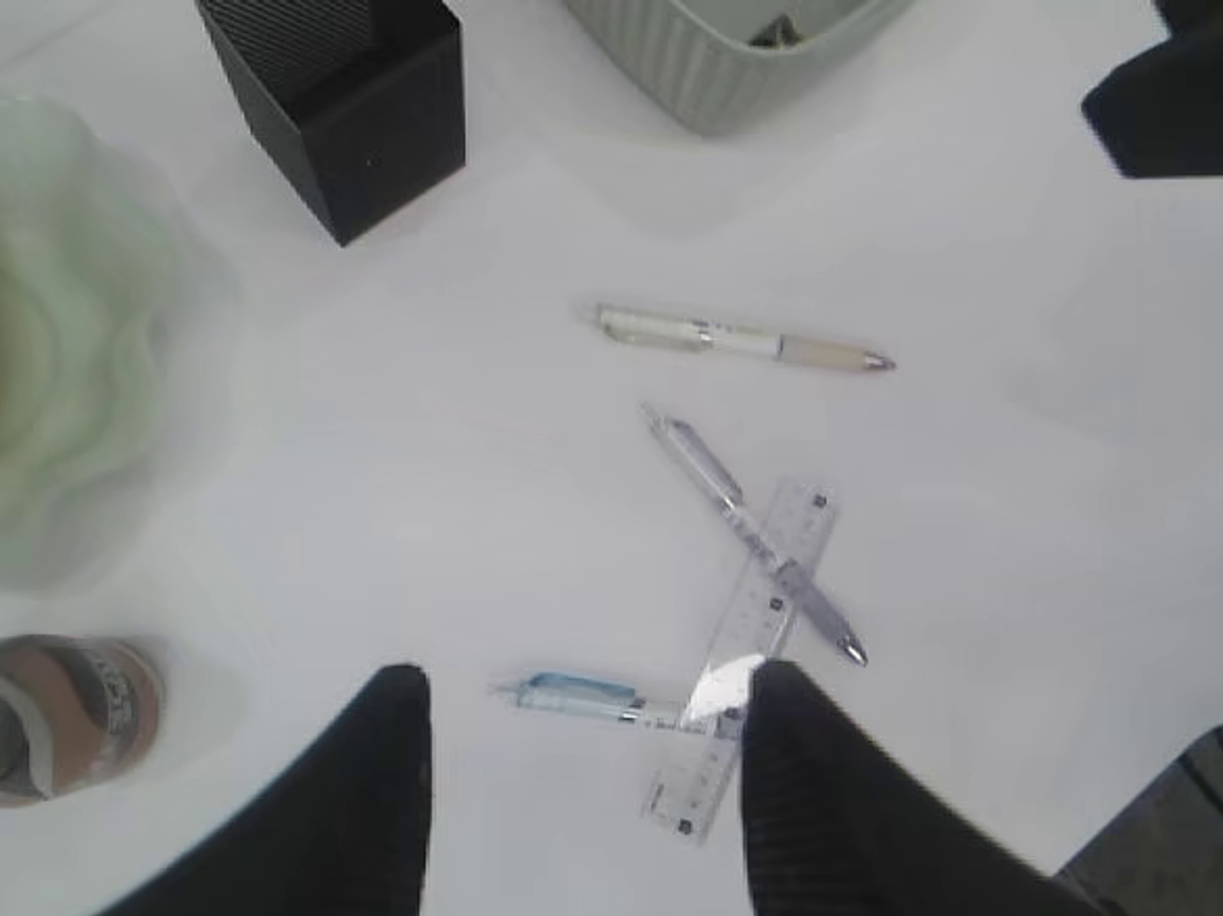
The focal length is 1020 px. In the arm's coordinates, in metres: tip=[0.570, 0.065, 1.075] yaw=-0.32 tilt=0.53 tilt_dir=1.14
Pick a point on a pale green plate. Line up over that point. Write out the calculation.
Pale green plate: at (78, 259)
Where the gripper would land: (528, 658)
Offset right in the picture ≈ -0.194 m
Offset up in the picture ≈ 0.164 m
Picture right, in the arm's axes = (cos(yaw), sin(yaw)) = (cos(-0.32), sin(-0.32)) = (0.949, -0.315)
Picture up, in the arm's axes = (-sin(yaw), cos(yaw)) = (0.315, 0.949)
Move = offset right × picture right + offset up × picture up = -0.194 × (0.949, -0.315) + 0.164 × (0.315, 0.949) = (-0.132, 0.217) m
New position = tip + move = (0.570, 0.065) + (-0.132, 0.217) = (0.438, 0.282) m
Distance to move = √((-0.132)² + 0.217²) = 0.254 m
Already lined up (within 0.02 m)? 0.254 ≥ 0.02, so no
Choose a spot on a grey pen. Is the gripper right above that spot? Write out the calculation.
Grey pen: at (677, 437)
Where the gripper would land: (528, 658)
Offset right in the picture ≈ 0.064 m
Offset up in the picture ≈ 0.096 m
Picture right, in the arm's axes = (cos(yaw), sin(yaw)) = (cos(-0.32), sin(-0.32)) = (0.949, -0.315)
Picture up, in the arm's axes = (-sin(yaw), cos(yaw)) = (0.315, 0.949)
Move = offset right × picture right + offset up × picture up = 0.064 × (0.949, -0.315) + 0.096 × (0.315, 0.949) = (0.091, 0.071) m
New position = tip + move = (0.570, 0.065) + (0.091, 0.071) = (0.661, 0.136) m
Distance to move = √(0.091² + 0.071²) = 0.115 m
Lined up (within 0.02 m)? 0.115 ≥ 0.02, so no
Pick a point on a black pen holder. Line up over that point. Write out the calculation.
Black pen holder: at (370, 113)
Where the gripper would land: (528, 658)
Offset right in the picture ≈ -0.063 m
Offset up in the picture ≈ 0.197 m
Picture right, in the arm's axes = (cos(yaw), sin(yaw)) = (cos(-0.32), sin(-0.32)) = (0.949, -0.315)
Picture up, in the arm's axes = (-sin(yaw), cos(yaw)) = (0.315, 0.949)
Move = offset right × picture right + offset up × picture up = -0.063 × (0.949, -0.315) + 0.197 × (0.315, 0.949) = (0.002, 0.207) m
New position = tip + move = (0.570, 0.065) + (0.002, 0.207) = (0.572, 0.272) m
Distance to move = √(0.002² + 0.207²) = 0.207 m
Already lined up (within 0.02 m)? 0.207 ≥ 0.02, so no
